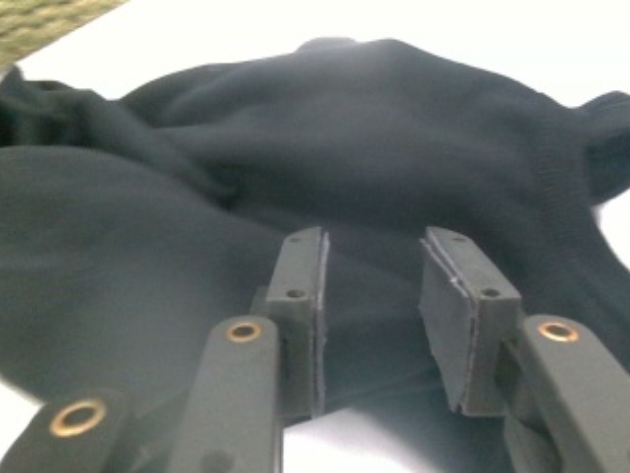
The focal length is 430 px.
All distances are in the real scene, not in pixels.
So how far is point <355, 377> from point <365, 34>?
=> 251 mm.
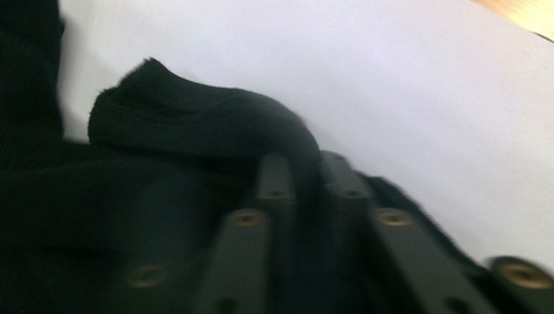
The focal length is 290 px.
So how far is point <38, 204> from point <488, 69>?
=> 265 mm.
